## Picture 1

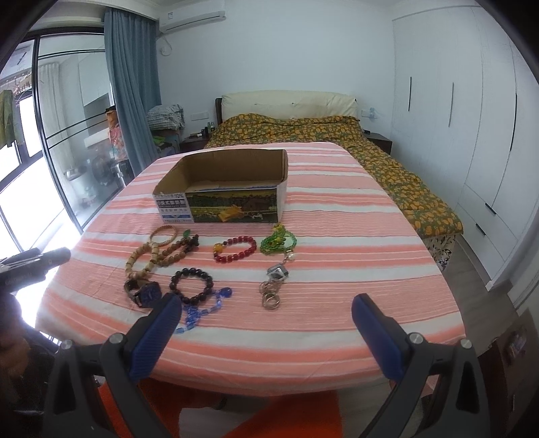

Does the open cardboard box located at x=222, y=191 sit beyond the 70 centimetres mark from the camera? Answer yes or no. no
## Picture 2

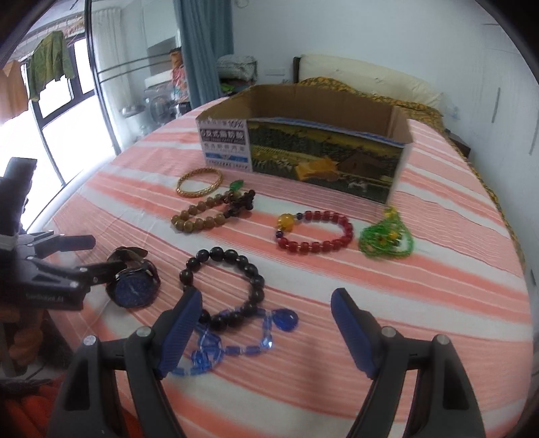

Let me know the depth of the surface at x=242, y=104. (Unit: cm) 35.6 centimetres
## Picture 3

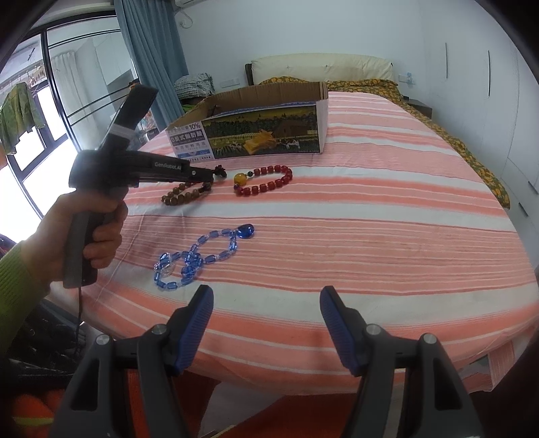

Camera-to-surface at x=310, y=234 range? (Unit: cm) 19.6 centimetres
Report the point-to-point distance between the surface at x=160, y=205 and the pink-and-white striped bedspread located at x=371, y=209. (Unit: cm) 28.7 centimetres
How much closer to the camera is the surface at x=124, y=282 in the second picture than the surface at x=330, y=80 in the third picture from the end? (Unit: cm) 185.8 centimetres
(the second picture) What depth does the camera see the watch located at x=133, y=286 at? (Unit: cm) 13.8 centimetres
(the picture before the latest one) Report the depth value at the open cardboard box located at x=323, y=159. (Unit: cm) 22.4 centimetres
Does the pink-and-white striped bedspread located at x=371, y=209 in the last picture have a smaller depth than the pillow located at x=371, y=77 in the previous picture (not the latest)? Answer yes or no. yes
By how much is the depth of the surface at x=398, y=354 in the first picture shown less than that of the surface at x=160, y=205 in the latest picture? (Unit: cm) 22.4 centimetres
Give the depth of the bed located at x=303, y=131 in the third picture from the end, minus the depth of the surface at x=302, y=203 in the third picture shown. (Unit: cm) 181.7 centimetres
